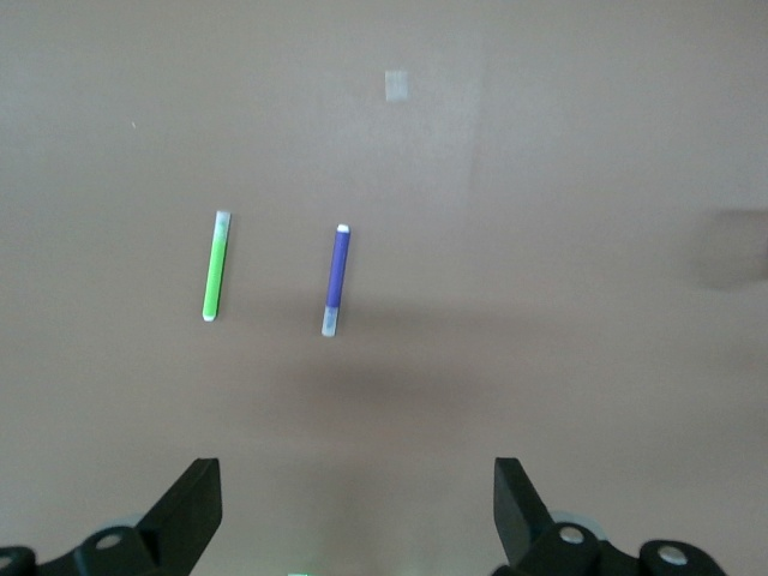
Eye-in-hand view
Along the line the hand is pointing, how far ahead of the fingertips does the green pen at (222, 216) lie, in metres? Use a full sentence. The green pen at (222, 216) lies ahead of the gripper tips, along the gripper axis, by 0.389 m.
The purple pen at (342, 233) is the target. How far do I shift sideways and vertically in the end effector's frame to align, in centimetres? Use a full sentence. To line the gripper up with the purple pen at (342, 233) in its own frame, it should move 4.2 cm left and 9.8 cm up.
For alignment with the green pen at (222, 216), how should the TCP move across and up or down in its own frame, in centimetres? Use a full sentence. The sideways and vertical offset from the gripper's axis to the green pen at (222, 216) is 18.3 cm left and 11.8 cm up.
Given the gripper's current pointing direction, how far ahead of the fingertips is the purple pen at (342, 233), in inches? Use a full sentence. Along the tool axis, the purple pen at (342, 233) sits beyond the tool tip by 15.0 in.
